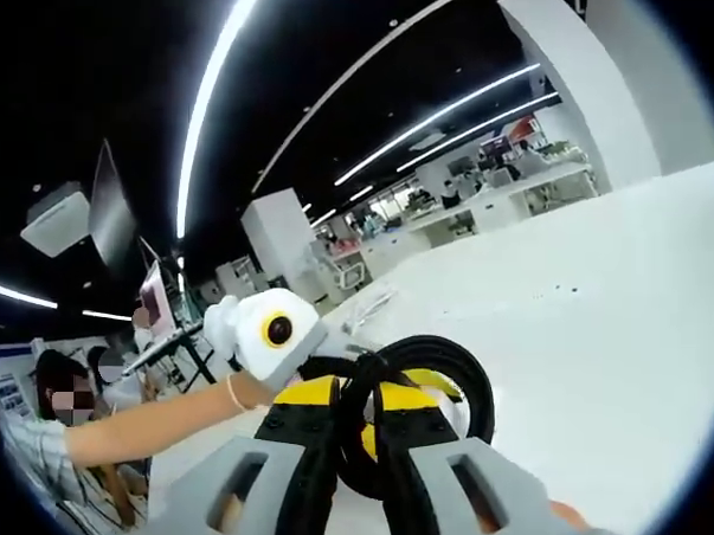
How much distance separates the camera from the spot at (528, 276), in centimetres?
The distance between the lens and the spot at (528, 276) is 36.4 cm.
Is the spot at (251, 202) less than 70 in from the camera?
no
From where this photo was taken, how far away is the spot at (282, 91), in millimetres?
The distance from the camera to the spot at (282, 91) is 2270 mm.
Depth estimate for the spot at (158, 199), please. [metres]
The z-distance from the camera to the spot at (158, 199) is 2.697 m.
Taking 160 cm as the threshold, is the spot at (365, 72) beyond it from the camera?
yes
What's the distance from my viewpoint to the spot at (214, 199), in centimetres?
Relative to the camera, the spot at (214, 199) sits at a depth of 386.5 cm.
